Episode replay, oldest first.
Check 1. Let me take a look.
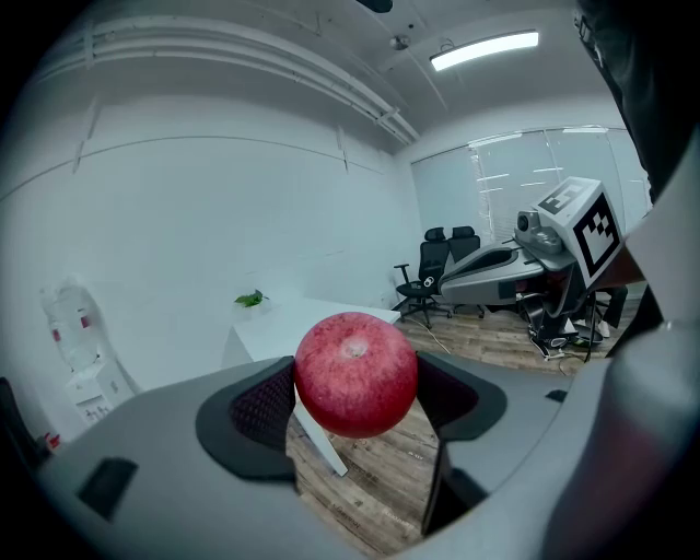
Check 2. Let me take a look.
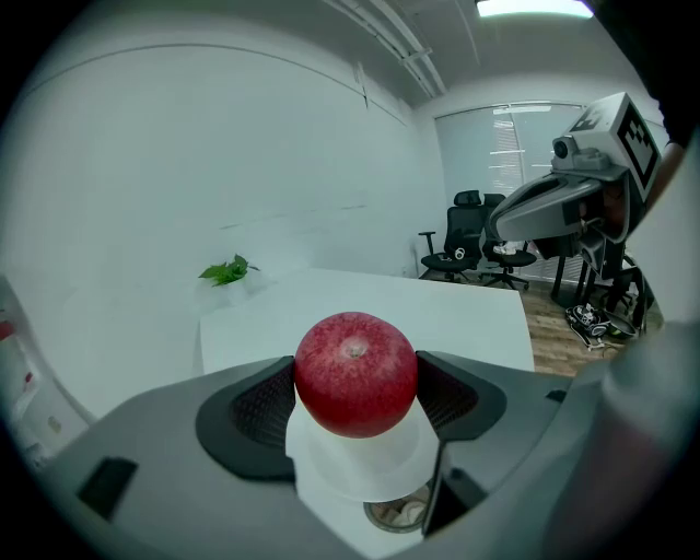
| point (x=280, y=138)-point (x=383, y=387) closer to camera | Point (x=383, y=387) |
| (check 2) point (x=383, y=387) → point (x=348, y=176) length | 1.24 metres |
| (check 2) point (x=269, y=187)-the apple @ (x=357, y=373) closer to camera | The apple @ (x=357, y=373) |
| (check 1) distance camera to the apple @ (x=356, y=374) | 0.06 metres |
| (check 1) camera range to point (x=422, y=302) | 2.12 metres |
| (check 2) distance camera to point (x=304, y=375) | 0.07 metres |
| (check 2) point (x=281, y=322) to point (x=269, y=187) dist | 0.65 metres |
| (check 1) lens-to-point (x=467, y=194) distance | 2.11 metres |
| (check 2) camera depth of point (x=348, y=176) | 1.05 metres |
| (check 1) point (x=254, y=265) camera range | 1.09 metres |
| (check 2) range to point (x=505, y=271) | 1.47 metres |
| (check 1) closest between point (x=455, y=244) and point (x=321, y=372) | Point (x=321, y=372) |
